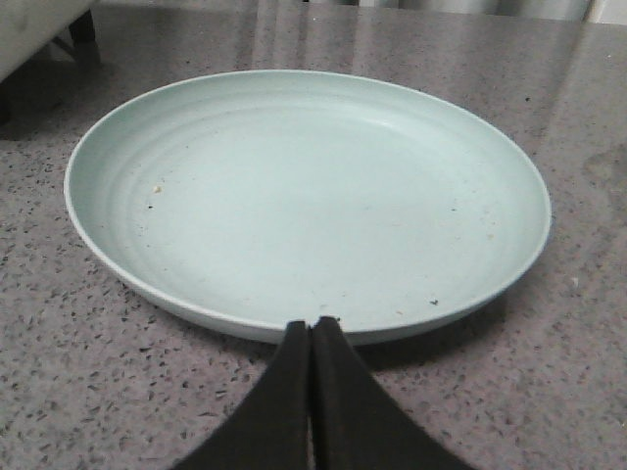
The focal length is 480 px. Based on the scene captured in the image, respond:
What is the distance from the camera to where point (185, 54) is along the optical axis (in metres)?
0.383

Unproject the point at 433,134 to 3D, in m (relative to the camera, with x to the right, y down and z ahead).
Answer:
(0.066, -0.051, 0.271)

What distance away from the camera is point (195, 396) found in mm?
151

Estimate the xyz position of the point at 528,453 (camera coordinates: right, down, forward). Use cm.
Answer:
(6.3, 6.8, 14.4)

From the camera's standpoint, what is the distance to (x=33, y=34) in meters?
0.268

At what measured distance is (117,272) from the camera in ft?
0.501

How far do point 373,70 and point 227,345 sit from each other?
0.928 ft

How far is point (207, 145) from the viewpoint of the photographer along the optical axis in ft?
0.858

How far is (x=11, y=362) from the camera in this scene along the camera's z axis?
0.508 feet

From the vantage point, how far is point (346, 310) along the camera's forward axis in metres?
0.179

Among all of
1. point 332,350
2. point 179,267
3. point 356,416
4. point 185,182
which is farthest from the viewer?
point 185,182

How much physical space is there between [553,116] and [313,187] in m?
0.201

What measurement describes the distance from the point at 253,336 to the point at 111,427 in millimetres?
48

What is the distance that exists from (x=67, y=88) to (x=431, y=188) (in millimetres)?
243

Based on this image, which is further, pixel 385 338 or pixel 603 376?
pixel 603 376

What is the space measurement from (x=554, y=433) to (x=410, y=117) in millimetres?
184

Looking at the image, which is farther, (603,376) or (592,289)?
(592,289)

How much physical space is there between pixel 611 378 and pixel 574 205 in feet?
0.359

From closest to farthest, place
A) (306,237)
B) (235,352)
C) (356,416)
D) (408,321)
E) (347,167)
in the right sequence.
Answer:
(356,416) → (408,321) → (235,352) → (306,237) → (347,167)

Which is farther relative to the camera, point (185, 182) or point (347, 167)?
point (347, 167)

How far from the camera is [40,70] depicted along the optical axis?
335mm

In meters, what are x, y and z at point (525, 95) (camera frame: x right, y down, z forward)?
(0.157, -0.097, 0.364)

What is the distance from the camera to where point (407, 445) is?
0.066 metres
